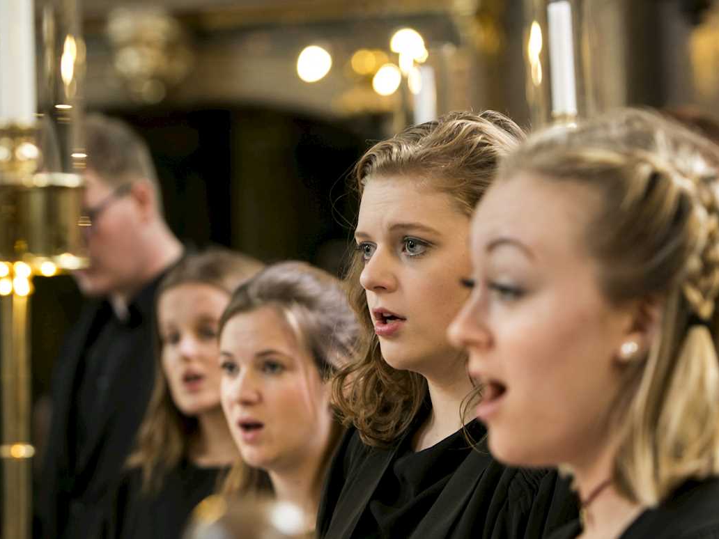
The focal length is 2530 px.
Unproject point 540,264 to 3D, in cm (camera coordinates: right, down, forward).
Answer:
(19, 0, 268)

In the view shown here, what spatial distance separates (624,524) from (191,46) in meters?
15.8

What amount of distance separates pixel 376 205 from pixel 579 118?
7.04 ft

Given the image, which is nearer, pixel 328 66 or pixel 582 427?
pixel 582 427

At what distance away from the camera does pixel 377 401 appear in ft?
15.3

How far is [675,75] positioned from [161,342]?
6.01m

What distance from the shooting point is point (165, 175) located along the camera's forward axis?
20937 mm

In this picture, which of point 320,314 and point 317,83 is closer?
point 320,314

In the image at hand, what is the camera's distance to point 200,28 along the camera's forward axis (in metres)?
18.4

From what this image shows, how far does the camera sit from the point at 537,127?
6.15 meters

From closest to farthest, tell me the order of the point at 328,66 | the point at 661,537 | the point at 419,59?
1. the point at 661,537
2. the point at 419,59
3. the point at 328,66

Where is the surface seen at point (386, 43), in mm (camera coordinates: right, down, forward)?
(180, -1518, 16956)

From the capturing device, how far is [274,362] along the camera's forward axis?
19.0ft

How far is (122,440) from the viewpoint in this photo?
29.1 feet

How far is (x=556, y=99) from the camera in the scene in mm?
6052

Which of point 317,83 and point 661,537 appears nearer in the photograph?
point 661,537

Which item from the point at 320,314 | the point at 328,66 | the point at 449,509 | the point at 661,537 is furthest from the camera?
the point at 328,66

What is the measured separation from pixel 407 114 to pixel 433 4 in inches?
296

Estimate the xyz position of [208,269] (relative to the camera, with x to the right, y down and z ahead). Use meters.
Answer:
(-0.44, 0.00, 7.34)

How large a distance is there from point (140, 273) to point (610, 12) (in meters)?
4.46

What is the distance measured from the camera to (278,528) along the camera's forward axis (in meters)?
2.10

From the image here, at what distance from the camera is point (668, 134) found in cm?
287

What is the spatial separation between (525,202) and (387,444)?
73.3 inches
